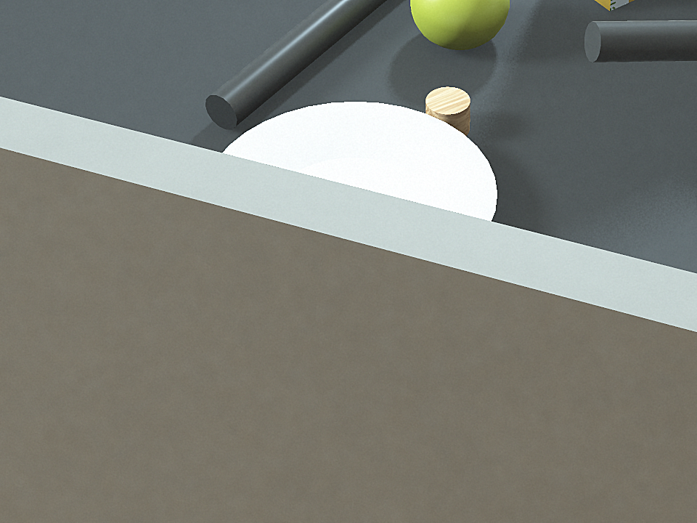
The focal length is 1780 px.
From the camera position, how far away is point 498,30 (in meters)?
1.127

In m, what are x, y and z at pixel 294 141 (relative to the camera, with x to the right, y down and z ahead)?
(-0.032, -0.072, 1.064)

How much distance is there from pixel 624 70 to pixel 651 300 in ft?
2.306

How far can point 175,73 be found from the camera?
1137mm

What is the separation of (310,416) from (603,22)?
492mm

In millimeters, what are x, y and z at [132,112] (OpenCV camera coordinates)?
(-135, -93, 1108)

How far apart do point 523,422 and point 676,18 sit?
2.404ft

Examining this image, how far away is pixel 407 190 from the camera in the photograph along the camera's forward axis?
1038 millimetres

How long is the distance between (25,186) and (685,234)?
0.583 metres

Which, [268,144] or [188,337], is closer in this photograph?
[188,337]

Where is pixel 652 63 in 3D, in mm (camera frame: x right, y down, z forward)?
(193, -125, 1127)

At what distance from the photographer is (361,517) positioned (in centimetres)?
53.6

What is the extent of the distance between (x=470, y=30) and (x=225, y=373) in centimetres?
63.0

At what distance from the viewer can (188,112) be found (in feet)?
3.628

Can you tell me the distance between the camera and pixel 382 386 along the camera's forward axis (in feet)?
1.612

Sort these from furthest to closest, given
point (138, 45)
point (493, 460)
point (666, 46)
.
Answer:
point (138, 45) → point (666, 46) → point (493, 460)

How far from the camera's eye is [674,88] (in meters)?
1.107

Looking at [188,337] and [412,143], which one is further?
[412,143]

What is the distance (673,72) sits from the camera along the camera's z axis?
111.9cm

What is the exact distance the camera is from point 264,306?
1.607 ft

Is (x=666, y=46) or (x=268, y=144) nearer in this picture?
(x=666, y=46)

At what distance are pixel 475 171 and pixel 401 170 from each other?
4.7 cm

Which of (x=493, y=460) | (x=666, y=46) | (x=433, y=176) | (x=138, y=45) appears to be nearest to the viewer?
(x=493, y=460)
